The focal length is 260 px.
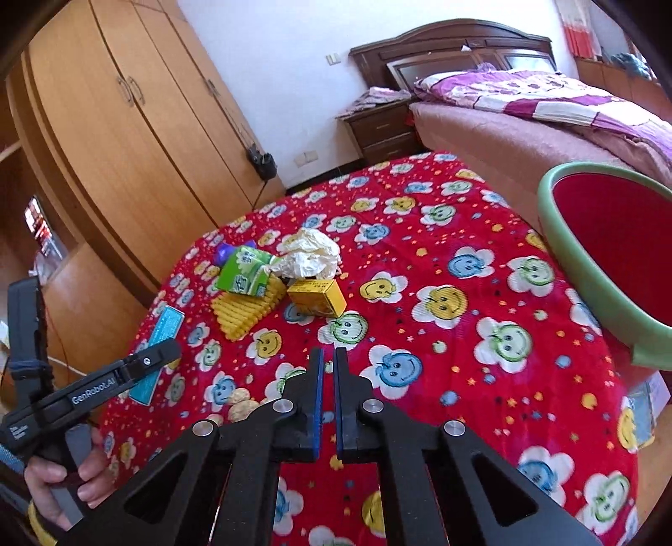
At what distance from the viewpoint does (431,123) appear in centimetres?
112.6

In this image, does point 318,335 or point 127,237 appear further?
point 127,237

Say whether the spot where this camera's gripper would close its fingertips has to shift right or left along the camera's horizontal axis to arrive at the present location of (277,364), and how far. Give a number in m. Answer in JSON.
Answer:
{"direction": "left", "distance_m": 0.042}

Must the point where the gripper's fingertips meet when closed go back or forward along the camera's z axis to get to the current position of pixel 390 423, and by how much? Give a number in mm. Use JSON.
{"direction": "back", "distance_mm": 62}

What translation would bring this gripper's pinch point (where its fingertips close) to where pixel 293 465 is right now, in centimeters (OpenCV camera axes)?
(-2.3, 7.2, 0.2)

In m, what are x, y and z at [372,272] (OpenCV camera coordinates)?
(0.037, -0.013, 0.223)

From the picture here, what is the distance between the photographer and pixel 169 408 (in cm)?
20.7

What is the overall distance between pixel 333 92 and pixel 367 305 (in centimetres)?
192.7

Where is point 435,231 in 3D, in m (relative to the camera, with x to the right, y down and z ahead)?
(0.100, -0.053, 0.228)

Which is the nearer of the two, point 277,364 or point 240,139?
point 277,364

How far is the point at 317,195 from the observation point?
415mm

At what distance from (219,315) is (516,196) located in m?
0.97

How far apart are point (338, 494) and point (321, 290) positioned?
137 millimetres

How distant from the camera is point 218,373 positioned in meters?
0.22

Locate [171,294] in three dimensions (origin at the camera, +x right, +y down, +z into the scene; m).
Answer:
(-0.283, 0.013, 0.401)

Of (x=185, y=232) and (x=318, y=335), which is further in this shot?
(x=185, y=232)

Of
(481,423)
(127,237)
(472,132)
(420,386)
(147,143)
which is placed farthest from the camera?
(472,132)

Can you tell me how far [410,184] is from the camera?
0.31m

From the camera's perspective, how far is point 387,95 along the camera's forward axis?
4.351ft

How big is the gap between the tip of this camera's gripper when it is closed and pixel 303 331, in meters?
0.08

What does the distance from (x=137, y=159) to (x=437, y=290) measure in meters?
0.82

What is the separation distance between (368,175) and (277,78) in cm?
171.8

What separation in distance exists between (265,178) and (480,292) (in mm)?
1593

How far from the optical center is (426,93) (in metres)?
1.24

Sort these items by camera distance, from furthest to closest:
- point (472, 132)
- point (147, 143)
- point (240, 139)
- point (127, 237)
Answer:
1. point (240, 139)
2. point (472, 132)
3. point (147, 143)
4. point (127, 237)

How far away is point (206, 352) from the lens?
0.24m

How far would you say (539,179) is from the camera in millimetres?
534
